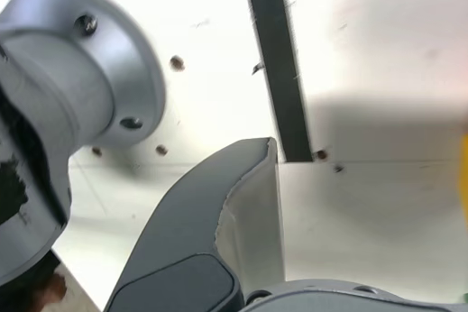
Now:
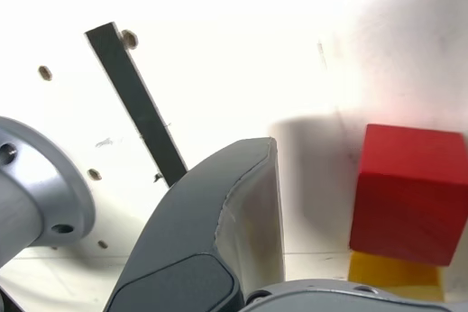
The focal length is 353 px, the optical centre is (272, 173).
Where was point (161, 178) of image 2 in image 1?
[262, 69]
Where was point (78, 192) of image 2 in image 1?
[156, 83]
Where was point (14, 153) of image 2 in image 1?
[94, 26]
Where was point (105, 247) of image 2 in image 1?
[164, 153]
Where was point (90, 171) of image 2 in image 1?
[173, 59]
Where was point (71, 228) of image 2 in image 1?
[140, 124]
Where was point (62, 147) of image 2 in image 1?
[145, 27]
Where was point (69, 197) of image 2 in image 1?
[147, 87]
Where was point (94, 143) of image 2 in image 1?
[190, 24]
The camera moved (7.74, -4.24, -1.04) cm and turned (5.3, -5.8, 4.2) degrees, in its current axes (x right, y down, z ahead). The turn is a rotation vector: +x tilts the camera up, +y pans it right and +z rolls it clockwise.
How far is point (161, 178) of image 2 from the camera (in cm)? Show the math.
Match in image 1: (262, 69)
Lens distortion: small
With the camera's turn undone = (262, 69) rotated by (-5.3, 5.8, -4.2) degrees = (291, 103)
Shift in x = 291 - 161 = 130 px
Pixels from centre = 291 - 272 = 19 px
Depth = (focal length * move right - pixels from centre * move ahead) / shift = (353 * 7.74 - 19 * (-1.04)) / 130 = (2732.22 - (-19.76)) / 130 = 2751.98 / 130 = 21.2 cm
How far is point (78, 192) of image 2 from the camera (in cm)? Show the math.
Match in image 1: (156, 83)
Lens distortion: small
With the camera's turn undone = (156, 83) rotated by (-5.3, 5.8, -4.2) degrees = (191, 126)
Shift in x = 191 - 78 = 113 px
Pixels from centre = 191 - 272 = -81 px
Depth = (focal length * move right - pixels from centre * move ahead) / shift = (353 * 7.74 - (-81) * (-1.04)) / 113 = (2732.22 - 84.24) / 113 = 2647.98 / 113 = 23.4 cm
